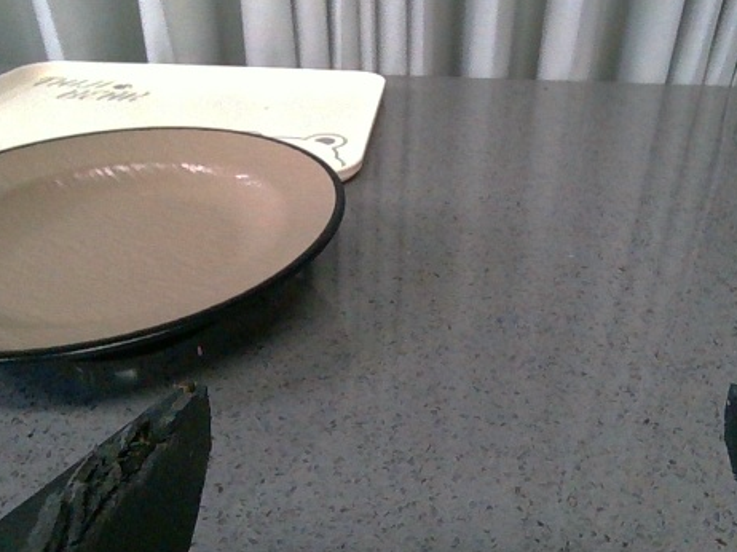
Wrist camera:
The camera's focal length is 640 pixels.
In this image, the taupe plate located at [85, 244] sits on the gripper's left.
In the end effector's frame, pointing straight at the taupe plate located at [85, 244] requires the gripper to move down.
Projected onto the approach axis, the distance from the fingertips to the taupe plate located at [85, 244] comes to 0.215 meters.
